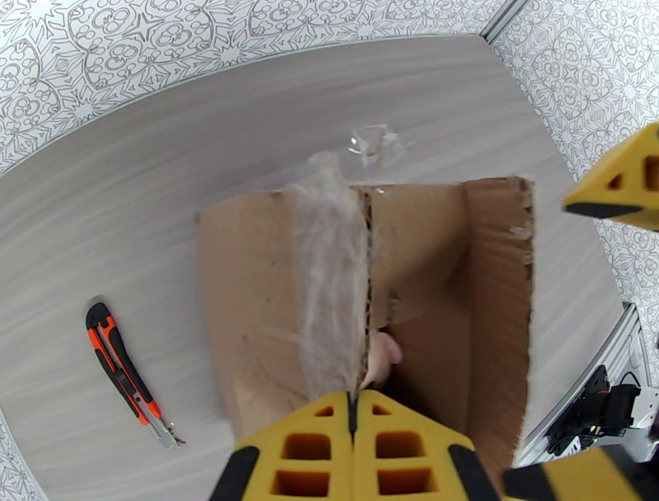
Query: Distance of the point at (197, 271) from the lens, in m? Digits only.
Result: 0.364
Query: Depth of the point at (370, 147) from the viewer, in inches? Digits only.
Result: 18.5
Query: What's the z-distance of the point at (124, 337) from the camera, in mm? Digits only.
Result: 319
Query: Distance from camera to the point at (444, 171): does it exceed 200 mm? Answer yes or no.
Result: Yes.
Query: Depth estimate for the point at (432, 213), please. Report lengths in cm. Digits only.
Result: 17.6
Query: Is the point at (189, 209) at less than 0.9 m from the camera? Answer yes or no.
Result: Yes.
